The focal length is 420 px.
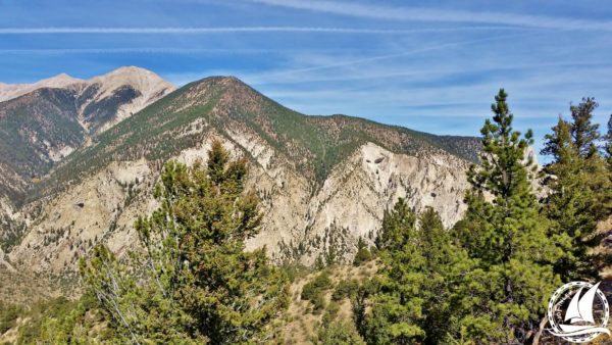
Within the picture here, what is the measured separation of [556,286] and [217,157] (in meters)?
16.1

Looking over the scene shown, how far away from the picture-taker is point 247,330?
18922 millimetres

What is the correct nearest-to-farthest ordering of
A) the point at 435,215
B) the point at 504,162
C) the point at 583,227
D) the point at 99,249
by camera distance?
1. the point at 99,249
2. the point at 504,162
3. the point at 583,227
4. the point at 435,215

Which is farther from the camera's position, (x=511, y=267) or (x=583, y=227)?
(x=583, y=227)

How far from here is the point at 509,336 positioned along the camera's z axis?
17.7 meters

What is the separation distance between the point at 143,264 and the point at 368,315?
129 feet

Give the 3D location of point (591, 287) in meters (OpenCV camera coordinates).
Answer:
(11.57, 4.66, 17.02)

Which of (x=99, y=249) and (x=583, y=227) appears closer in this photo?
(x=99, y=249)

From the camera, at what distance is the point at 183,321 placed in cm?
1736

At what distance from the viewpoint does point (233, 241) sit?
61.7 feet

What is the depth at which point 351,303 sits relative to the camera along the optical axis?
65188 millimetres

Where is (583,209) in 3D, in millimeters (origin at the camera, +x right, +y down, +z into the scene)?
(17054, 2284, 25719)

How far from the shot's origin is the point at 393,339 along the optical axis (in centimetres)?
2983

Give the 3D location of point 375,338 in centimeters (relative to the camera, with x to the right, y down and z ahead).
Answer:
(661, 1568, 3966)

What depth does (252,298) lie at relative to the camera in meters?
20.1

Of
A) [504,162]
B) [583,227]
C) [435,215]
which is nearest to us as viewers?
[504,162]

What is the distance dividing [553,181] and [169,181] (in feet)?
91.4

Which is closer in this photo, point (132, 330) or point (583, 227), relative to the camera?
point (132, 330)

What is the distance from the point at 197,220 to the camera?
17.6m

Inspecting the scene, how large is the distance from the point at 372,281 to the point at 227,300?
36.3m

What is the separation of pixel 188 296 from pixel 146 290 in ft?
7.17

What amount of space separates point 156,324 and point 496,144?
17184 mm

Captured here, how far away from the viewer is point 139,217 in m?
17.7
